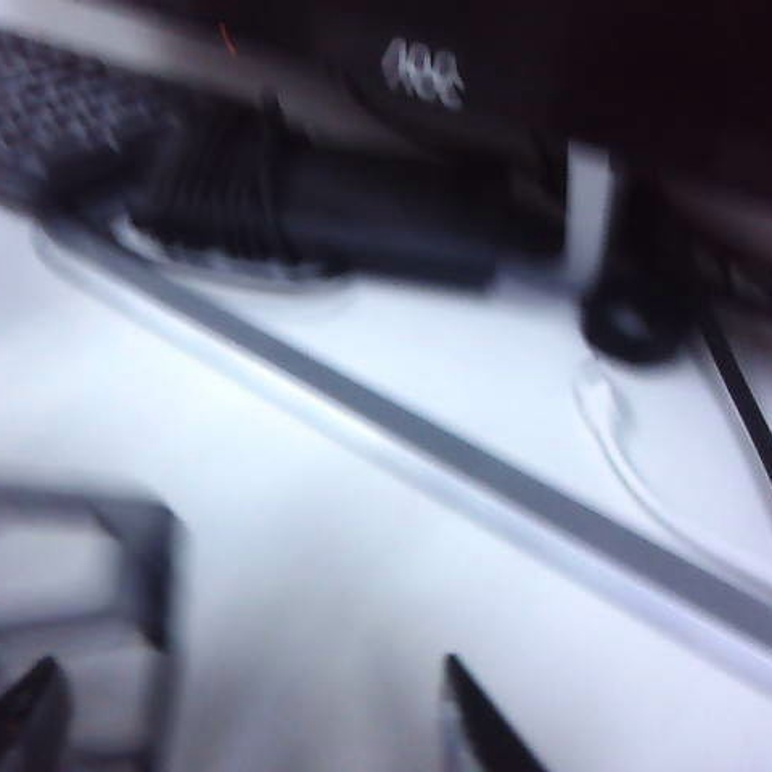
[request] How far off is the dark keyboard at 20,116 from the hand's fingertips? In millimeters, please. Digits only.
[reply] 305
